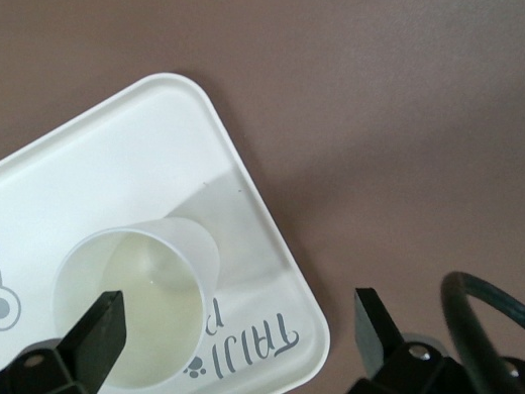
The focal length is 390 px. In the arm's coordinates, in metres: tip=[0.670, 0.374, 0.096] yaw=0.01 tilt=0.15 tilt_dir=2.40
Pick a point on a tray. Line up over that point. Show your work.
Tray: pixel (91, 172)
Where the gripper would land: (263, 241)
Gap right in the picture ~ -0.118 m
Gap up in the picture ~ 0.047 m
Picture right, in the arm's axes = (cos(yaw), sin(yaw)) = (cos(0.01), sin(0.01)) = (1.000, 0.010)
Picture up, in the arm's axes = (-sin(yaw), cos(yaw)) = (-0.010, 1.000)
Move = gap right * picture right + gap up * picture up = -0.118 * (1.000, 0.010) + 0.047 * (-0.010, 1.000) = (-0.118, 0.046) m
Target = tip + move = (0.670, 0.374) + (-0.118, 0.046) = (0.552, 0.420) m
Distance to move = sqrt((-0.118)**2 + 0.046**2) = 0.127 m
Lined up before the move (within 0.02 m)? 0.127 >= 0.02, so no
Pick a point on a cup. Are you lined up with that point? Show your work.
Cup: pixel (136, 303)
Where the gripper would land: (263, 241)
Gap right in the picture ~ -0.076 m
Gap up in the picture ~ -0.032 m
Picture right, in the arm's axes = (cos(yaw), sin(yaw)) = (cos(0.01), sin(0.01)) = (1.000, 0.010)
Picture up, in the arm's axes = (-sin(yaw), cos(yaw)) = (-0.010, 1.000)
Move = gap right * picture right + gap up * picture up = -0.076 * (1.000, 0.010) + (-0.032) * (-0.010, 1.000) = (-0.076, -0.033) m
Target = tip + move = (0.670, 0.374) + (-0.076, -0.033) = (0.594, 0.341) m
Distance to move = sqrt((-0.076)**2 + (-0.033)**2) = 0.083 m
Lined up (within 0.02 m)? 0.083 >= 0.02, so no
